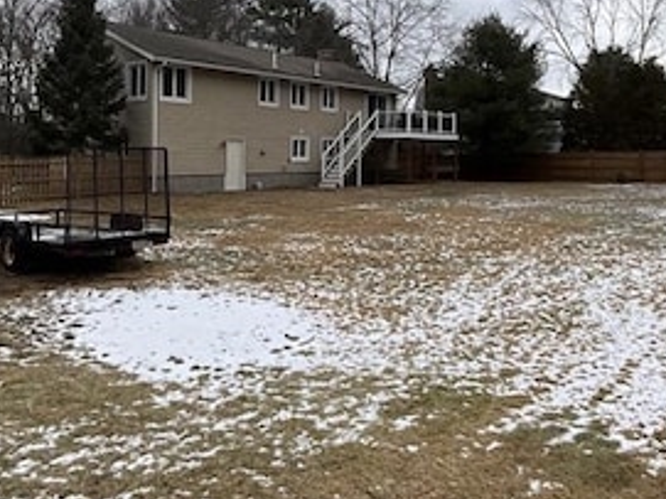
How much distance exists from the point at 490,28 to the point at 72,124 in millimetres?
19045

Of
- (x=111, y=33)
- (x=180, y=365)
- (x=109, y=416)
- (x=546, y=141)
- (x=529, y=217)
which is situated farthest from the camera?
(x=546, y=141)

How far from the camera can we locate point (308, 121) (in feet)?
91.1

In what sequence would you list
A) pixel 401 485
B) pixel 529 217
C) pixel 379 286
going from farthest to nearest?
pixel 529 217 → pixel 379 286 → pixel 401 485

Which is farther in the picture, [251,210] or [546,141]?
[546,141]

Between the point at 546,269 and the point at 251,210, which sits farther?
the point at 251,210

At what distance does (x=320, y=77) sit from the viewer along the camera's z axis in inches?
1095

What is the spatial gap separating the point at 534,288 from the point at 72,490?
250 inches

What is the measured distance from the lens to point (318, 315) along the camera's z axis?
7.73 meters

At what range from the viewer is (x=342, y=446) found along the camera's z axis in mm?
4596

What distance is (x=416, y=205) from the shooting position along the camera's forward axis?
64.2 ft

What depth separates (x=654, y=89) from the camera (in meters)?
32.6

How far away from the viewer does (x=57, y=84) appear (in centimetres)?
2239

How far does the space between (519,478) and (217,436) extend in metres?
1.84

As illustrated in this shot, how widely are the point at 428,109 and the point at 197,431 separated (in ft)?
96.2

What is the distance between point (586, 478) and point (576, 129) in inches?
1283

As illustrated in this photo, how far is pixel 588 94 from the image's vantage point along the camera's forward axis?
111ft

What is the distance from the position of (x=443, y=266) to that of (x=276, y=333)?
413 centimetres

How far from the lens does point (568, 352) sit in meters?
6.45

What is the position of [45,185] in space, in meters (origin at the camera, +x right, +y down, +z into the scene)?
(-7.72, -1.83, 19.20)

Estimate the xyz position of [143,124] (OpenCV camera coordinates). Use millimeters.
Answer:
(-6083, -4137, 22636)

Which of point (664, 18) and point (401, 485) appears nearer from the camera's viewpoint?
point (401, 485)

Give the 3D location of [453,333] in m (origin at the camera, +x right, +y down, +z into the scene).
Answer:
(1.17, 0.76, 7.11)
